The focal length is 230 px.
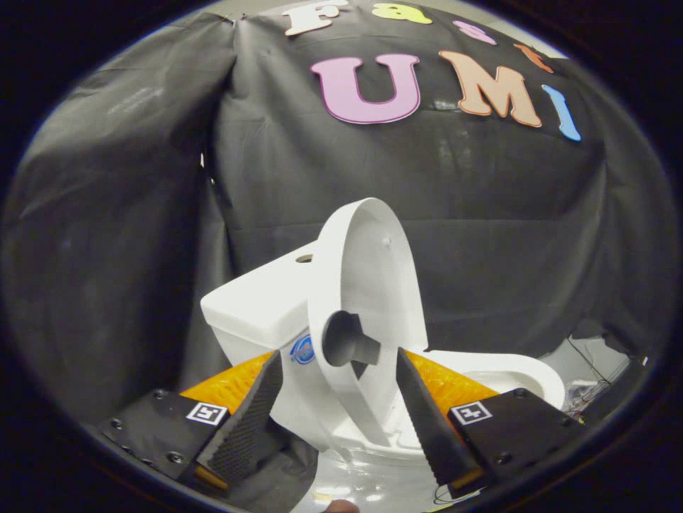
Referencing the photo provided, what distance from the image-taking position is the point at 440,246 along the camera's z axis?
1.976 ft

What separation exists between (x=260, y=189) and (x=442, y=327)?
73.4 cm

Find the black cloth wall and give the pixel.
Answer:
(120, 235)

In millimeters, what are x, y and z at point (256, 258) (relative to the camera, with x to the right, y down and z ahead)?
(-248, 4, 650)

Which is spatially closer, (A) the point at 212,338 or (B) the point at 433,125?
(A) the point at 212,338

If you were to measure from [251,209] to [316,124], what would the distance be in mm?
322

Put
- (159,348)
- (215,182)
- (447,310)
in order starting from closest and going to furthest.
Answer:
(159,348) < (215,182) < (447,310)

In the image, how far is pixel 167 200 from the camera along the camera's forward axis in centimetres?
39.2

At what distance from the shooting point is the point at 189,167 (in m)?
0.449

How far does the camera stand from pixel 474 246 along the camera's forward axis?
59.2 cm

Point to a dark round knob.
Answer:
(348,340)

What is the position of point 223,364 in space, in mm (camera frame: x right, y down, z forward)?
(-260, 266, 411)

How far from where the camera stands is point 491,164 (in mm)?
508

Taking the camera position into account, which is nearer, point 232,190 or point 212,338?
point 212,338

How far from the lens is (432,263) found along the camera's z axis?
2.029 ft

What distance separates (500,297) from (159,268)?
36.96 inches

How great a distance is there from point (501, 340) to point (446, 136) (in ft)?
2.641

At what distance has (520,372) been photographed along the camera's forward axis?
330 millimetres

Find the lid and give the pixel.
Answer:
(376,263)

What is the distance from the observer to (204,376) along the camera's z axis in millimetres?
381
